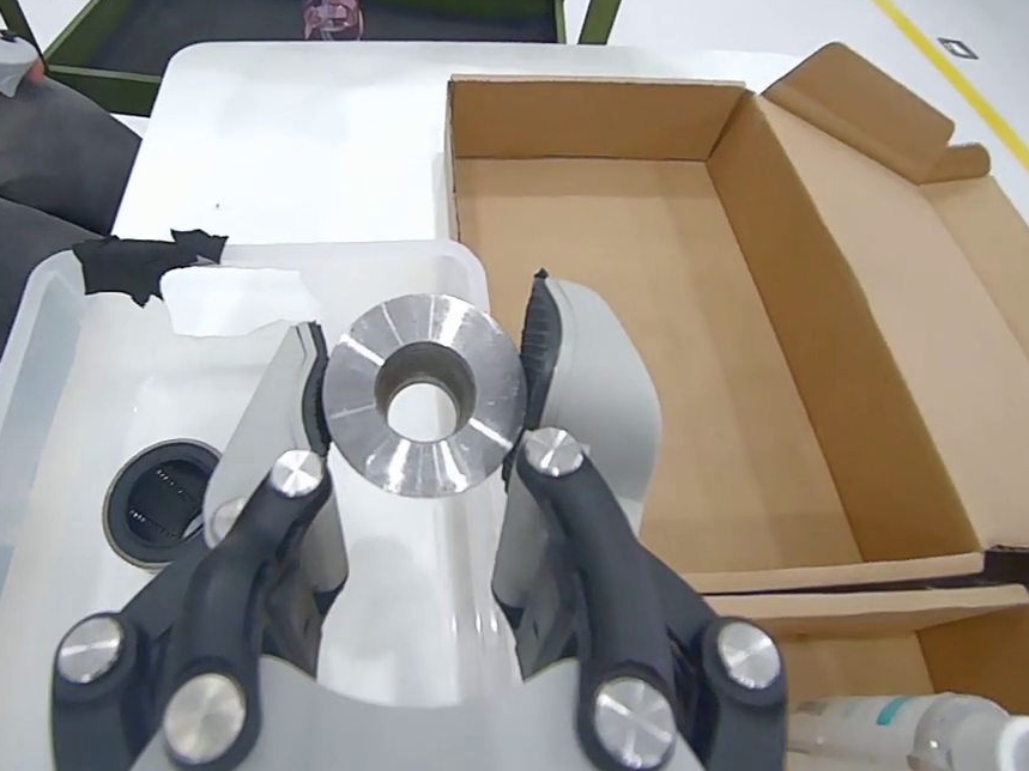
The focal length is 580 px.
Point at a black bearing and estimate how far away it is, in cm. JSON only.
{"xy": [158, 503], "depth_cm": 23.1}
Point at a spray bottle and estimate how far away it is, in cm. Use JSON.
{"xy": [944, 754], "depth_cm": 16.0}
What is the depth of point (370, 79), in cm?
48.7
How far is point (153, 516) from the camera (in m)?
0.228
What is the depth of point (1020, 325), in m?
0.386
